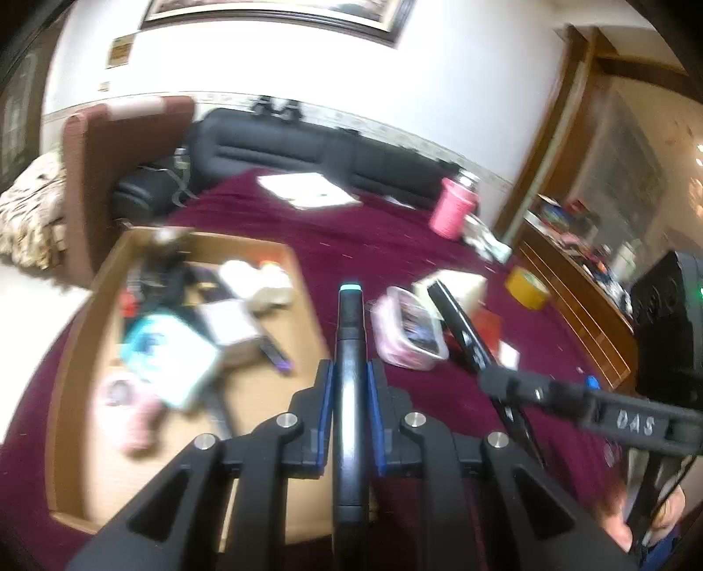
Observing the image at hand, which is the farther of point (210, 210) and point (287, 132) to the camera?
point (287, 132)

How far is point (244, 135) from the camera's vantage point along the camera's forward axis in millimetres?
1219

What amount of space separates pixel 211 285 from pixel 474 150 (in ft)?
6.383

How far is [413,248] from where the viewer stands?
1.757ft

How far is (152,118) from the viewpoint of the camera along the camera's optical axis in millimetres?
859

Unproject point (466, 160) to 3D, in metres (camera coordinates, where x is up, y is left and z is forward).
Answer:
(0.956, -0.815, 1.611)

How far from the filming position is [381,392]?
89mm

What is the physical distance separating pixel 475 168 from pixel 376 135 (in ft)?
2.461

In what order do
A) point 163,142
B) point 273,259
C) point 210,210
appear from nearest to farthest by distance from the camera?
point 273,259, point 210,210, point 163,142

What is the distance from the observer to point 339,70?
1230 mm

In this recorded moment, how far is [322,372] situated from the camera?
4.01 inches

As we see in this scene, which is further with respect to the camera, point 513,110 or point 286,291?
point 513,110

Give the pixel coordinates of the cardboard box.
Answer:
(78,334)

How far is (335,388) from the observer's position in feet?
0.338

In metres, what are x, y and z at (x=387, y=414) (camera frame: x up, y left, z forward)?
(-0.037, -0.011, 0.078)

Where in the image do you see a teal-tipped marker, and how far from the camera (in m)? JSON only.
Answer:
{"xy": [349, 334], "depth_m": 0.118}

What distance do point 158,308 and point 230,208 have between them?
0.973ft

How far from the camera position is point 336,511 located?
0.069 metres

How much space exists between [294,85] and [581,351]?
187.1cm
